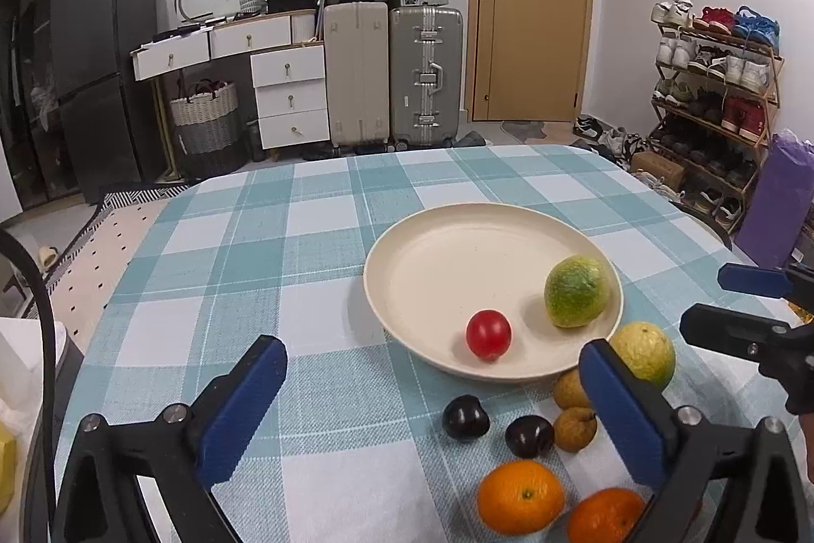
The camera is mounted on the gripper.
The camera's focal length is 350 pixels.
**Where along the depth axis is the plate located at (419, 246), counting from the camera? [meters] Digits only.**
0.35

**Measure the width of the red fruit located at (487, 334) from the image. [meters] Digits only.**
0.03

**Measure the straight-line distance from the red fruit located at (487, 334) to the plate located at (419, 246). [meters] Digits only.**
0.14

